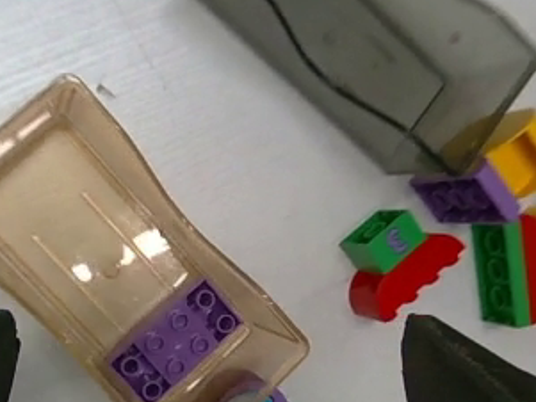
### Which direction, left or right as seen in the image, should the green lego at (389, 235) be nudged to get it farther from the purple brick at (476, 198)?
left

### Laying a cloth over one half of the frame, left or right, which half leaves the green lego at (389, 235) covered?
right

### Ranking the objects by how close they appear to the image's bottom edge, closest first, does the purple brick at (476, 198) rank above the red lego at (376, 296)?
no

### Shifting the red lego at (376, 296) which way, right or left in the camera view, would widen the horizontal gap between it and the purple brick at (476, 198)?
left

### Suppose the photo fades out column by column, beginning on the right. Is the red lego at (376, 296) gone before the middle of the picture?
yes

